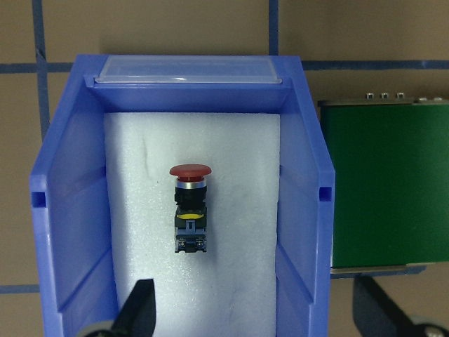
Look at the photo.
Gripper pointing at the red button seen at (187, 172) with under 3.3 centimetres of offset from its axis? no
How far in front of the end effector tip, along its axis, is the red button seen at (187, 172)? 12.5 centimetres along the approach axis.
